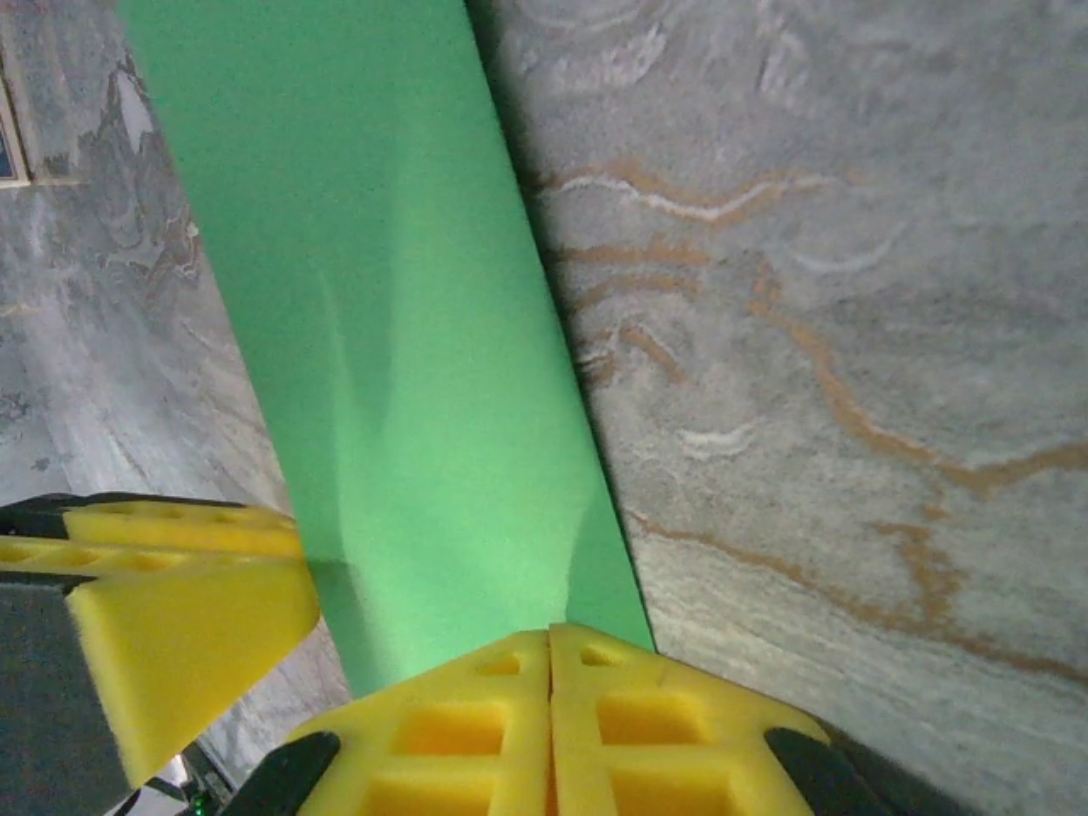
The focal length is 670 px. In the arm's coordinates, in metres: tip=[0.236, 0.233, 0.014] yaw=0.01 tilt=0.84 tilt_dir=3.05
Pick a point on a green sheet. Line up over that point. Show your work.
Green sheet: pixel (334, 135)
Going straight down, the gripper lands at: (563, 653)
Offset right in the picture ≈ -0.031 m
Offset up in the picture ≈ 0.069 m
Picture right, in the arm's axes = (cos(yaw), sin(yaw)) = (cos(0.01), sin(0.01)) = (1.000, 0.010)
Picture up, in the arm's axes = (-sin(yaw), cos(yaw)) = (-0.010, 1.000)
Move = offset right · picture right + offset up · picture up = -0.031 · (1.000, 0.010) + 0.069 · (-0.010, 1.000) = (-0.032, 0.069) m
Goal = tip + move = (0.236, 0.233) + (-0.032, 0.069) = (0.204, 0.302) m
Distance to move = √((-0.032)² + 0.069²) = 0.076 m
Lined up to begin with (within 0.02 m)? 0.076 ≥ 0.02, so no
